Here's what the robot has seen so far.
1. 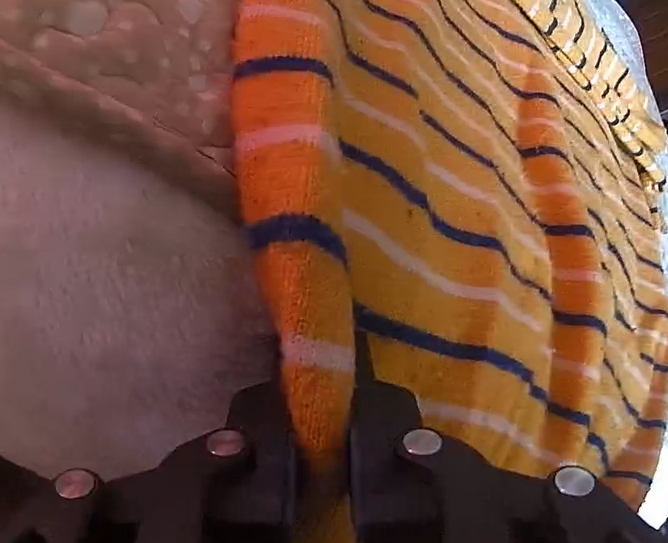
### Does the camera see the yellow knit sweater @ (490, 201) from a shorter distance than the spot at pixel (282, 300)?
No

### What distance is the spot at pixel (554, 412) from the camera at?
18.4 centimeters

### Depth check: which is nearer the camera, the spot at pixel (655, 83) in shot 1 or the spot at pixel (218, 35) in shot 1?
The spot at pixel (218, 35) in shot 1

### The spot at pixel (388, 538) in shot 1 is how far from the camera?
7.2 centimeters

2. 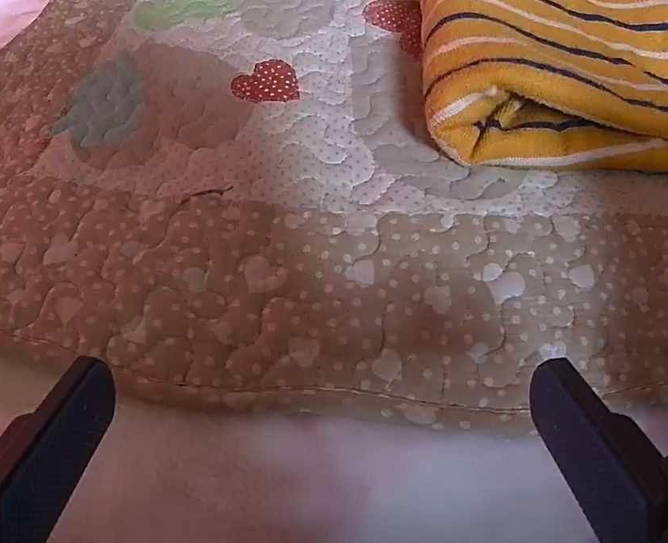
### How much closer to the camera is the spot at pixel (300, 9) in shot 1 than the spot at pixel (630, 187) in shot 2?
10.5 centimeters

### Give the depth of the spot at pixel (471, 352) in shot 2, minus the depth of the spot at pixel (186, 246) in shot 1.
7.1 centimeters

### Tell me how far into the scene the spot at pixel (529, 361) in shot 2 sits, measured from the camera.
17.5 centimeters

